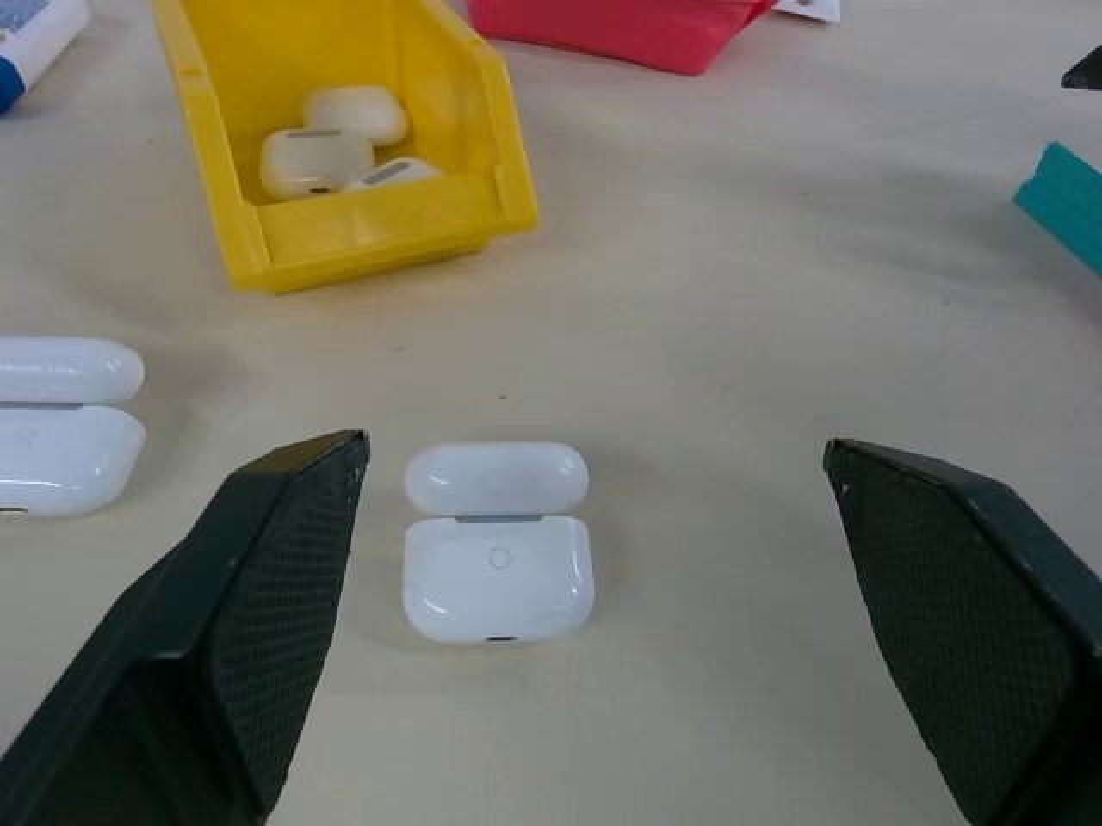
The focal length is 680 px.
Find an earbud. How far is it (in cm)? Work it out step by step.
Location: (303, 162)
Opposite edges: (262, 164), (372, 164)
Span in the image = 372 - 262 = 110 px
Physical span ≈ 5.0 cm
Distance from the camera = focal length × physical span / span in the image = 680 × 5.0 / 110 = 30.9 cm
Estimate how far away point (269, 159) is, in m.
0.309
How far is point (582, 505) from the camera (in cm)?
22.3
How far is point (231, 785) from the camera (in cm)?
6.4
